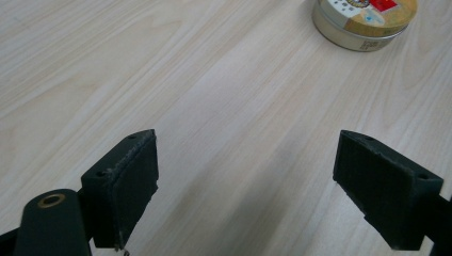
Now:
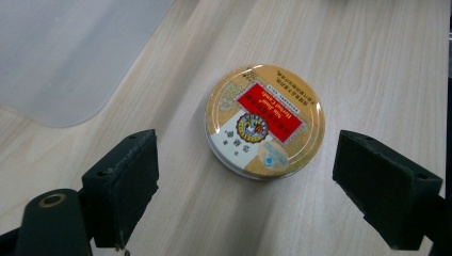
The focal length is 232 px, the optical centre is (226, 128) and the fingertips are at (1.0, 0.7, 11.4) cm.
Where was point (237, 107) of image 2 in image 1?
out of view
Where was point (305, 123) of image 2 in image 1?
[400, 5]
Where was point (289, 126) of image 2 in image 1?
[386, 4]
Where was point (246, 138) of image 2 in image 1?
[352, 3]
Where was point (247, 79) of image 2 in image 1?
out of view
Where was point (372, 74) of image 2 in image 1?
out of view
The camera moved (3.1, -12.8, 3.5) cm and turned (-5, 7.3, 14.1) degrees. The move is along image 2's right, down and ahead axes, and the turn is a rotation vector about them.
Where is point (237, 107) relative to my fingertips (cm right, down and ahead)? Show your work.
In image 1: out of view, so can't triangulate
Depth by eye ≈ 13.5 cm
Right of the camera = (x - centre x) × depth / focal length = (237 - 226) × 13.5 / 232 = 0.6 cm
Down from the camera = (y - centre y) × depth / focal length = (107 - 128) × 13.5 / 232 = -1.2 cm
From the fingertips = (right, down, depth) - fingertips = (0.6, -1.2, 13.5) - (1.0, 0.7, 11.4) = (-0.4, -1.9, 2.1) cm
Between the fingers? no
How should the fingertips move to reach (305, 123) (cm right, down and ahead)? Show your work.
In image 1: (400, 5)
Lens distortion: small
Corrected for the turn = (400, 5) rotated by (5, -7.3, -14.1) degrees = (330, -47)
Parallax in y = -47 - 123 = -170 px
Pixels from centre = -47 - 128 = -175 px
Depth = (focal length × move down - pixels from centre × move ahead) / parallax = (232 × (-12.8) - (-175) × 3.5) / (-170) = (-2969.6 - (-612.5)) / (-170) = -2357.1 / (-170) = 13.9 cm
Right of the camera = (x - centre x) × depth / focal length = (305 - 226) × 13.9 / 232 = 4.7 cm
Down from the camera = (y - centre y) × depth / focal length = (123 - 128) × 13.9 / 232 = -0.3 cm
From the fingertips = (right, down, depth) - fingertips = (4.7, -0.3, 13.9) - (1.0, 0.7, 11.4) = (3.7, -1.0, 2.5) cm
Between the fingers? no
